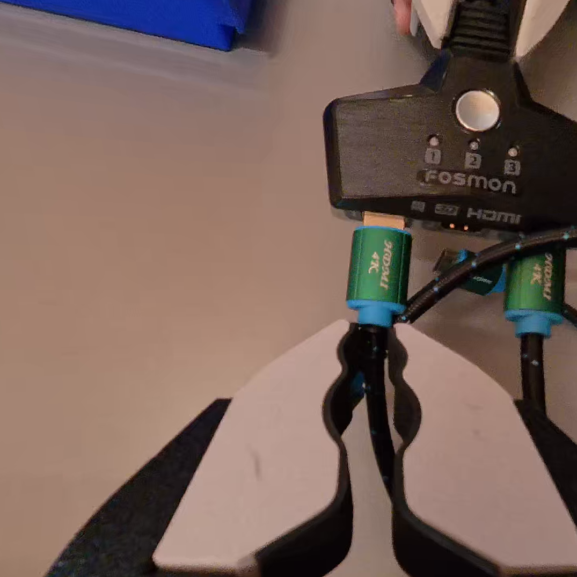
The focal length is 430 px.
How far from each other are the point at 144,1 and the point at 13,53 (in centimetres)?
10.6

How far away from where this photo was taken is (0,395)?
0.975 ft

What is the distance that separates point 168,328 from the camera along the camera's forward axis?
0.284 metres

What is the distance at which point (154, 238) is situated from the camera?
0.299 m

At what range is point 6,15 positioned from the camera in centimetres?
35.2

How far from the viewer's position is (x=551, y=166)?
133 mm

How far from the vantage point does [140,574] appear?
61mm

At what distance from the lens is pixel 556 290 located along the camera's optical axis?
0.409ft

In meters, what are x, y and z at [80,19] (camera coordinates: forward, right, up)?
(0.341, -0.122, 0.161)

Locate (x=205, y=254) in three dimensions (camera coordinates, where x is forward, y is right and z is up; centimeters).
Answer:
(29.0, -4.7, 1.6)

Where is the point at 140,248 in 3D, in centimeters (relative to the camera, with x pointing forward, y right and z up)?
(30.0, -8.6, 1.9)

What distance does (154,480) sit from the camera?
77mm

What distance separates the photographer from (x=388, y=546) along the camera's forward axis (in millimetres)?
226
